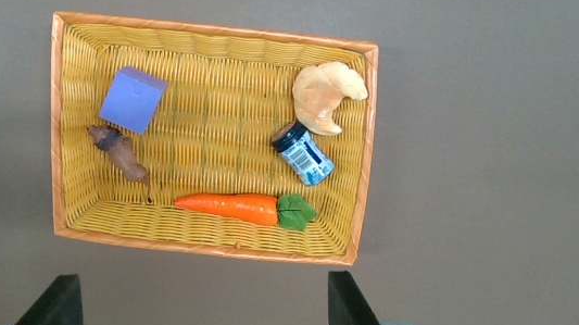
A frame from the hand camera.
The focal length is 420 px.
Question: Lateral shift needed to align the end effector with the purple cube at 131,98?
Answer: For the purple cube at 131,98: 0.11 m to the left.

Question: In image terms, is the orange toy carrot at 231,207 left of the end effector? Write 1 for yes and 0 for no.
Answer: 0

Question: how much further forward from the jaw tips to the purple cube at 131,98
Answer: Around 0.36 m forward.

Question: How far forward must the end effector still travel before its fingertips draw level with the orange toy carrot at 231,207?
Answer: 0.40 m ahead.

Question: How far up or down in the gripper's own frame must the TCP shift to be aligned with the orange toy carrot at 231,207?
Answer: The up/down move of the end effector in its own frame that lines it up with the orange toy carrot at 231,207 is 0.10 m down.

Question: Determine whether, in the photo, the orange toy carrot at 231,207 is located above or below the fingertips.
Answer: In the photo, the orange toy carrot at 231,207 is above the fingertips.

